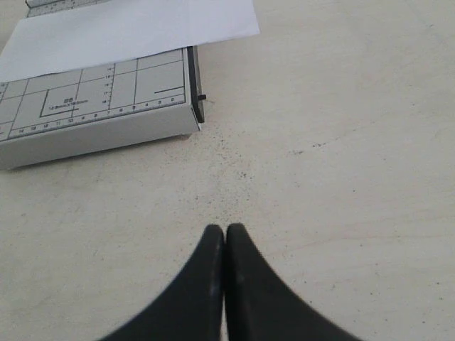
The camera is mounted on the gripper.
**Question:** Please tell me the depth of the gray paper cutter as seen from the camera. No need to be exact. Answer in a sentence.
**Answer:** I'd say 28cm.

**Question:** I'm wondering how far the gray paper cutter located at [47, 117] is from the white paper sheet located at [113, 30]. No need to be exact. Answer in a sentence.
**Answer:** It's about 11cm.

